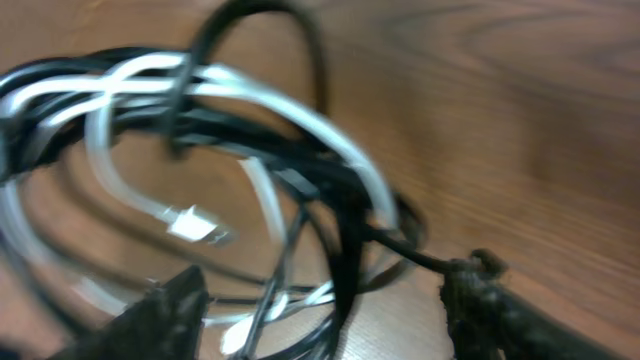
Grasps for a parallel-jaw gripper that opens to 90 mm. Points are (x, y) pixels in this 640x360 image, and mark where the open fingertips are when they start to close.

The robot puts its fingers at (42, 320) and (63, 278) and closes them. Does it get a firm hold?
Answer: Yes

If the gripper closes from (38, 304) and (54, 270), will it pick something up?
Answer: Yes

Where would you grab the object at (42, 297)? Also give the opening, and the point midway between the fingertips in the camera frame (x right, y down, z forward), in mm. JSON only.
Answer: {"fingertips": [[42, 312], [58, 284]], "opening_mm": 46, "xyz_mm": [-398, 179, 480]}

